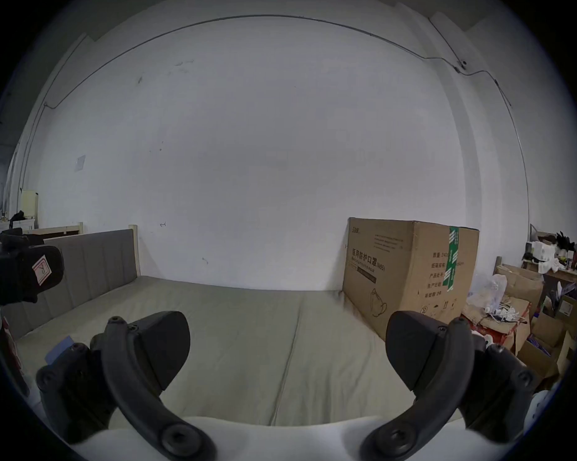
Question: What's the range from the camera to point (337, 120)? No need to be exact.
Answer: 102 cm

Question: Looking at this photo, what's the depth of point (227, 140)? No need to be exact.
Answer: 100 cm

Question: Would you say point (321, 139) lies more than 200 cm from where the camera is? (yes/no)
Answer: No

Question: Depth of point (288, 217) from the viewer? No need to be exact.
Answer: 107 cm

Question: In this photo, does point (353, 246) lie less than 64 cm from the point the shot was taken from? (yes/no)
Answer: No

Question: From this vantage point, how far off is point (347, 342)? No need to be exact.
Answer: 57 cm

